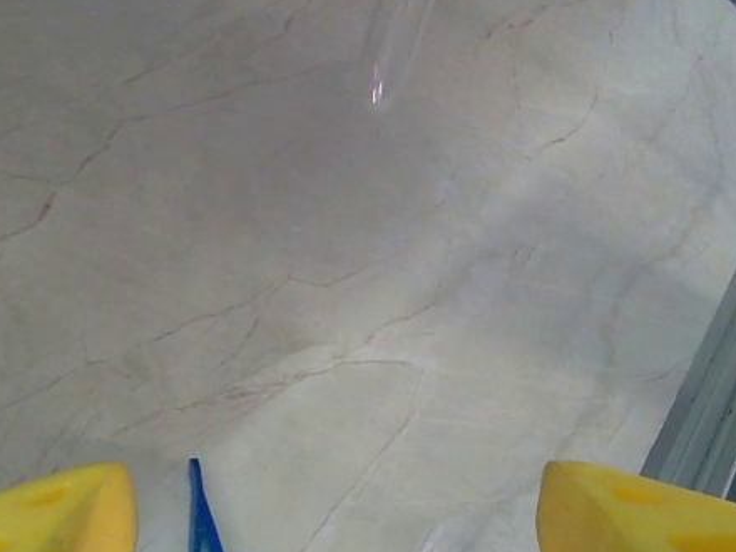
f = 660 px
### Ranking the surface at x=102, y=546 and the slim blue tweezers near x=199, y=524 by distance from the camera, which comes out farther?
slim blue tweezers near x=199, y=524

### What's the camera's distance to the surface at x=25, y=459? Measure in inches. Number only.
7.5

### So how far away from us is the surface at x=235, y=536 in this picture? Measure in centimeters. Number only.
20.8

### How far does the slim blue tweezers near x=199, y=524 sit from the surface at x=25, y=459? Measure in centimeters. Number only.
5.6

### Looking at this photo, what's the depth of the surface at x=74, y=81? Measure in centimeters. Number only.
23.9

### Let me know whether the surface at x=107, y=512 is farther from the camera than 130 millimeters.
no

